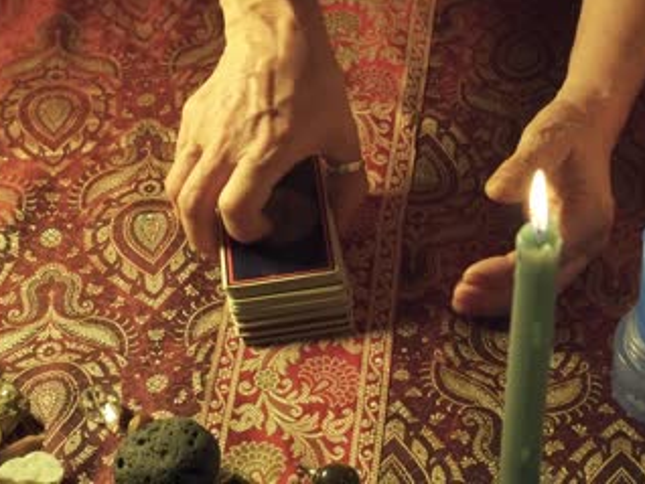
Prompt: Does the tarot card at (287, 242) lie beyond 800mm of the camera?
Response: yes

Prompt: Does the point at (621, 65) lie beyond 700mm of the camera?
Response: yes

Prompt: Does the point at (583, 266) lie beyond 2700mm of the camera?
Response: no

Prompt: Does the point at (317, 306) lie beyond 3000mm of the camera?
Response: no

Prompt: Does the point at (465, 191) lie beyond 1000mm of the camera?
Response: yes

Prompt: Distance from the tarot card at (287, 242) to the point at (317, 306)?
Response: I get 5.0cm.

